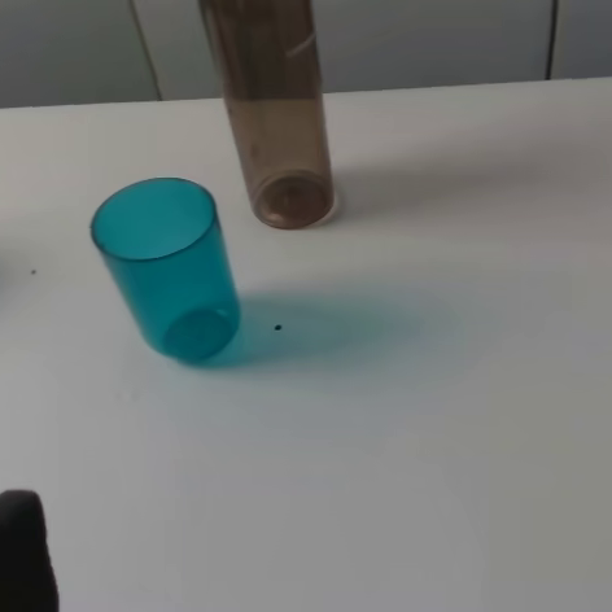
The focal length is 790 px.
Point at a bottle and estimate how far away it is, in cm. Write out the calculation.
Pixel: (263, 39)
Edges: (229, 116), (322, 105)
Span in the image = √((322 - 229)² + (116 - 105)²) = 94 px
Real span ≈ 5.9 cm
Depth = focal length × real span / span in the image = 790 × 5.9 / 94 = 49.6 cm
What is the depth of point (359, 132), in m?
0.620
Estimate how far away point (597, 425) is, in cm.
42.2
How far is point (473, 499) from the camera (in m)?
0.397
